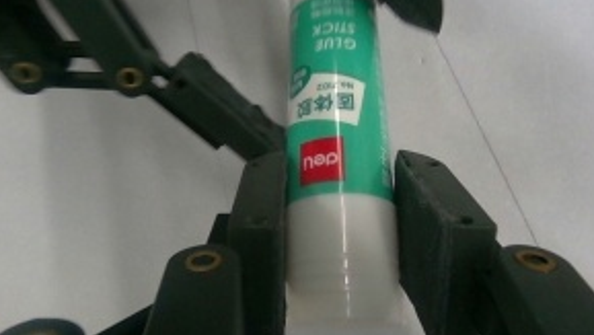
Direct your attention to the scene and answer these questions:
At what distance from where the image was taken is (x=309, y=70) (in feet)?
0.30

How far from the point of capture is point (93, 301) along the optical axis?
0.513 feet

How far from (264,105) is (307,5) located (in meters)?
0.08

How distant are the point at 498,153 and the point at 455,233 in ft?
0.30

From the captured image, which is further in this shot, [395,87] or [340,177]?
[395,87]

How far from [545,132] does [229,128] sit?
106mm

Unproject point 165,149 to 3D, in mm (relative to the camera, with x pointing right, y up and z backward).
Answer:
(-51, 7, -174)

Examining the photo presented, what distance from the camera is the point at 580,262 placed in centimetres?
13.2

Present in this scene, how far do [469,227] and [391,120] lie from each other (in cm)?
9.5

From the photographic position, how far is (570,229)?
0.446 ft

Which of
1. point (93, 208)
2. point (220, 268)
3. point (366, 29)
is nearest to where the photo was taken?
point (220, 268)

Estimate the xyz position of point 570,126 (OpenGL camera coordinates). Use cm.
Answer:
(9.1, 1.4, -14.7)

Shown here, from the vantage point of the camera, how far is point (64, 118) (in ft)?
0.62

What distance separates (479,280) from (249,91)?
0.13 meters

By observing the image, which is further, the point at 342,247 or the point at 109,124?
the point at 109,124

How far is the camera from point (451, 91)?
0.527ft

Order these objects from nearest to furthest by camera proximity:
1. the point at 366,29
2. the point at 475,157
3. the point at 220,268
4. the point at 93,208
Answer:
the point at 220,268, the point at 366,29, the point at 475,157, the point at 93,208

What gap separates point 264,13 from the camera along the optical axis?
191 mm

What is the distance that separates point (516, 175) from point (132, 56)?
121mm

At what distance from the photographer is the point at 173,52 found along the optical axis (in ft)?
0.63

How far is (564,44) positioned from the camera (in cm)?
15.9

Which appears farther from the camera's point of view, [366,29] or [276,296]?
[366,29]

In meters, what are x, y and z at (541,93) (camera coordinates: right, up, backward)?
(0.085, 0.026, -0.154)
